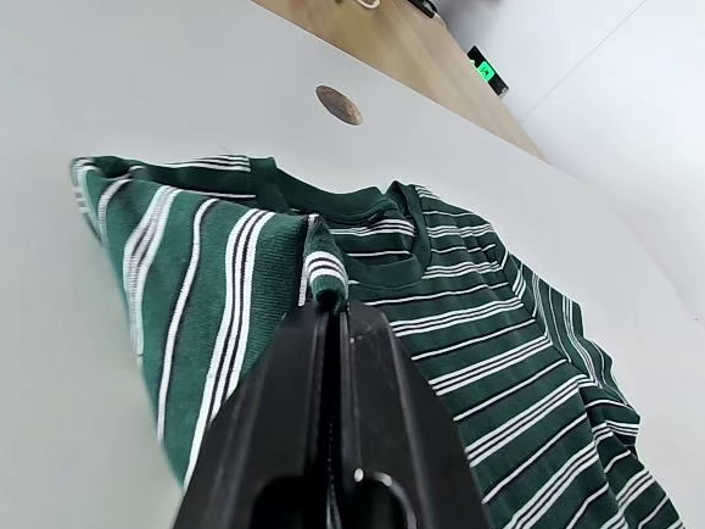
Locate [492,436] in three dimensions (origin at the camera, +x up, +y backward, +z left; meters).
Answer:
(-0.099, -0.207, -0.081)

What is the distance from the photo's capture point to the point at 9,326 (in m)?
0.118

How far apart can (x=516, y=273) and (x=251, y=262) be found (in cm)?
28.6

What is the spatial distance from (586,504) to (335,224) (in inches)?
8.98

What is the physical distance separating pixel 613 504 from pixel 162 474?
0.264 metres

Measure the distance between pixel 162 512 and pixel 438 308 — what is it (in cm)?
18.6

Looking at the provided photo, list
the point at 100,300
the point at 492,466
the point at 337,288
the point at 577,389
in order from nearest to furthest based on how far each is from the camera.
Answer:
1. the point at 337,288
2. the point at 100,300
3. the point at 492,466
4. the point at 577,389

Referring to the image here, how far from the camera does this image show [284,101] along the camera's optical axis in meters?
0.305

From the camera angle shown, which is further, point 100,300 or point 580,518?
point 580,518

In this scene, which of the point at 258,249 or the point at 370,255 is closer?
the point at 258,249

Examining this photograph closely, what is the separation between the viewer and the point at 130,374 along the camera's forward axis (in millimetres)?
127

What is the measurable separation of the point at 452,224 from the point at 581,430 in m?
0.181

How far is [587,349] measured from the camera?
338 mm

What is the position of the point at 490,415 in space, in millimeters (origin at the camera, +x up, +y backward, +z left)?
(-90, -217, -83)

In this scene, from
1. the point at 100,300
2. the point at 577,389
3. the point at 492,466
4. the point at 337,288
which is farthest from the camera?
the point at 577,389

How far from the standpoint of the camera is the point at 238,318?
0.112m

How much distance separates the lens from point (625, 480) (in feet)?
0.830

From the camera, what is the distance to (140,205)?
0.141 meters

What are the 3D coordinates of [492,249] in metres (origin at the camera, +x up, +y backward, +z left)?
(0.014, -0.343, -0.129)

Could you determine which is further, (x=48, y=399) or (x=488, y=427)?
(x=488, y=427)

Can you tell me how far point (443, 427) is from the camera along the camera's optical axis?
5.9 centimetres

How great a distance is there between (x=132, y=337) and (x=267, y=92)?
0.752 feet

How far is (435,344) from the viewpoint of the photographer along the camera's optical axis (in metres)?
0.224
